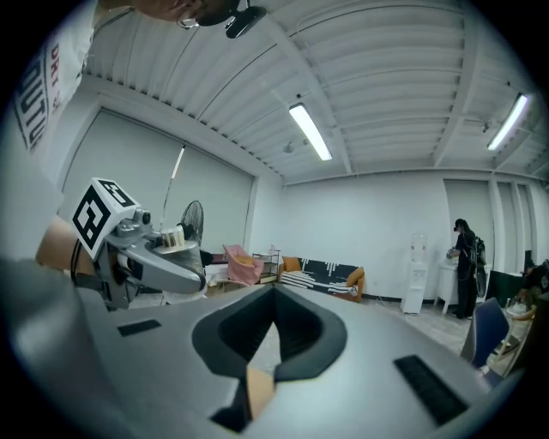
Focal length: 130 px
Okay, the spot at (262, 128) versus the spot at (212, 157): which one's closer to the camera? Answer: The closer one is the spot at (262, 128).
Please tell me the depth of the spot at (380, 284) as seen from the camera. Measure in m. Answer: It's roughly 2.02 metres from the lens.
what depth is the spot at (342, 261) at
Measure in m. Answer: 2.59 metres.
